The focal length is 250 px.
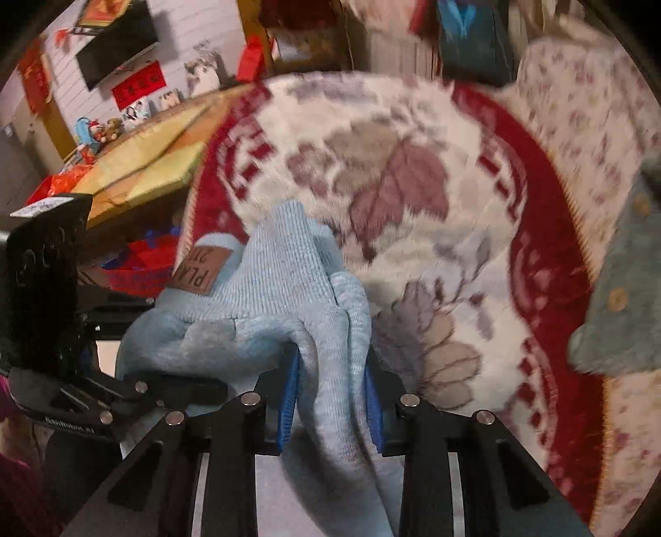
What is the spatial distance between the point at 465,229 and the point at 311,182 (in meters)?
0.171

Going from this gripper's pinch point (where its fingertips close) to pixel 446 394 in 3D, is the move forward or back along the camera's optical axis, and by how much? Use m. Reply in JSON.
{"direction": "forward", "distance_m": 0.060}

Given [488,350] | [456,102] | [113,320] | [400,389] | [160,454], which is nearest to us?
[160,454]

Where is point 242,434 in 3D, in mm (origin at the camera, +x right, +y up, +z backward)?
(-24, -43, -61)

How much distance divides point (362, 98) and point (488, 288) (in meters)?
0.303

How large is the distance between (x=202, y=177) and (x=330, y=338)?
0.897ft

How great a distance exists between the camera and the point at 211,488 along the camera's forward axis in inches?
1.61

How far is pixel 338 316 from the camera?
0.122 meters

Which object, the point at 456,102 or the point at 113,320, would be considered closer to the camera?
the point at 113,320

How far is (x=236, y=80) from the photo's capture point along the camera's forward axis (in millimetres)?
970

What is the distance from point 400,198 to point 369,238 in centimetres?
5.4

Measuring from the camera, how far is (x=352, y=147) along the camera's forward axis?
0.812 ft

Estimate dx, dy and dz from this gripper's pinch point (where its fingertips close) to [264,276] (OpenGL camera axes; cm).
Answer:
(-3.8, 4.1, -1.9)

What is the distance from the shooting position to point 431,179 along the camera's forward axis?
0.779ft

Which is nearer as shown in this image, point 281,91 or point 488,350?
point 488,350

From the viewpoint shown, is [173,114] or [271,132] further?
[173,114]

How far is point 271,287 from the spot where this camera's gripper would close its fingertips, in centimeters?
5.0

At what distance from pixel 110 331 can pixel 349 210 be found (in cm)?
23.2

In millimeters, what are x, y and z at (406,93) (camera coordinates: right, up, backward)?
(123, 298, -298)

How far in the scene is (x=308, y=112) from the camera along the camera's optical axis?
27.6cm

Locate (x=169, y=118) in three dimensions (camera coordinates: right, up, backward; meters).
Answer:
(-0.738, 0.777, -0.822)

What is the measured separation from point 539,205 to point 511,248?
0.257 ft

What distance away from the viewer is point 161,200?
0.430 meters

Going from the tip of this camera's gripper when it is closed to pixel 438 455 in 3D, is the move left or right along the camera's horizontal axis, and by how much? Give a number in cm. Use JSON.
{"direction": "right", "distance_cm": 2.9}

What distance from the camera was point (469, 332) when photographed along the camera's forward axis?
226mm

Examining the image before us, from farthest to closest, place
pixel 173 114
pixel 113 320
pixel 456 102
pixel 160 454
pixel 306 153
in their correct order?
pixel 173 114 → pixel 456 102 → pixel 306 153 → pixel 113 320 → pixel 160 454

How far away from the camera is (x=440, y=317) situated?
0.237m
